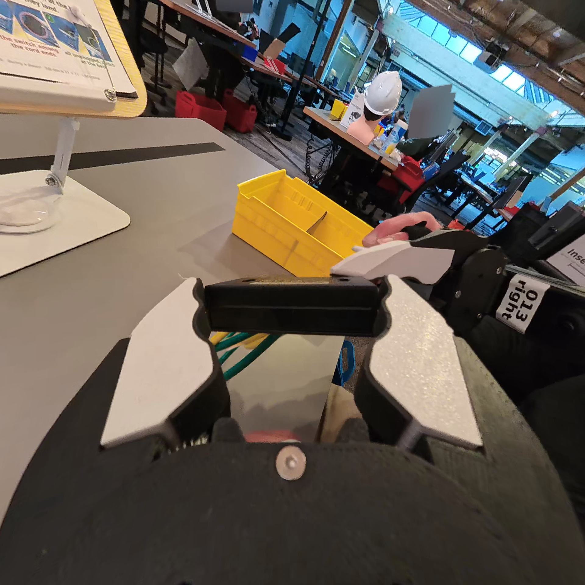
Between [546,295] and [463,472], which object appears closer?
[463,472]

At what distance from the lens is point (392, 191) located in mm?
2189

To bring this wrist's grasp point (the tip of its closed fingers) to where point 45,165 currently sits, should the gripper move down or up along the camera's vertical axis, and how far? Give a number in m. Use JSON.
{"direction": "up", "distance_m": 0.205}

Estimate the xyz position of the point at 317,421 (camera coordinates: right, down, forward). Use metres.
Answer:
(0.034, 0.170, 0.323)

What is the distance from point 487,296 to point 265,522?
0.771 ft

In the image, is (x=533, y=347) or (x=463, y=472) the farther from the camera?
(x=533, y=347)

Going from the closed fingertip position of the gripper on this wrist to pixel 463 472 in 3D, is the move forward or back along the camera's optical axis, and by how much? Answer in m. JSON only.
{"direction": "back", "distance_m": 0.092}

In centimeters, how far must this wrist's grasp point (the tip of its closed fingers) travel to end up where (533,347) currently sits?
39.2

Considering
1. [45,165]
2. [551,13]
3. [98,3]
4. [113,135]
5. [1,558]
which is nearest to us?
[1,558]

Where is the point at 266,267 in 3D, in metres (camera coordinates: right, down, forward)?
(-0.051, -0.050, 0.490)

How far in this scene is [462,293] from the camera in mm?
193

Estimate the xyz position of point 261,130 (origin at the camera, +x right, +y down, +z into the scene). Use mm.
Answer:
(-467, -2451, 3708)

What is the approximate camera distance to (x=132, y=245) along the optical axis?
0.385 m

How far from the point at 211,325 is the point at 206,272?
1.003 feet

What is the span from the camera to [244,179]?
2.316ft

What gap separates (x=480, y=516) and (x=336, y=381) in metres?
0.935

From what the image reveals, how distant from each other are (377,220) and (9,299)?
3488 millimetres

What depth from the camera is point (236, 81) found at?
2.972 metres

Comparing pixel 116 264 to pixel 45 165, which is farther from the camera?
pixel 45 165

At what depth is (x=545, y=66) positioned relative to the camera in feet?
15.757

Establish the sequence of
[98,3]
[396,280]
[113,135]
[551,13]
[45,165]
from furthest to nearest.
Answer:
1. [551,13]
2. [113,135]
3. [45,165]
4. [98,3]
5. [396,280]

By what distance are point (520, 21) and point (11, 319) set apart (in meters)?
7.726

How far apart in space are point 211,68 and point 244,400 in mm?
3645

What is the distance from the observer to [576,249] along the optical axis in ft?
1.616

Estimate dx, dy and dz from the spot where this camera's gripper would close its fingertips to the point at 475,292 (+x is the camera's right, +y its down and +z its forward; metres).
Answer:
(0.147, 0.010, 0.054)

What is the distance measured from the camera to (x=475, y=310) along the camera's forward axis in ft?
0.674

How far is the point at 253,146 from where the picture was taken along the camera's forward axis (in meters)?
3.061
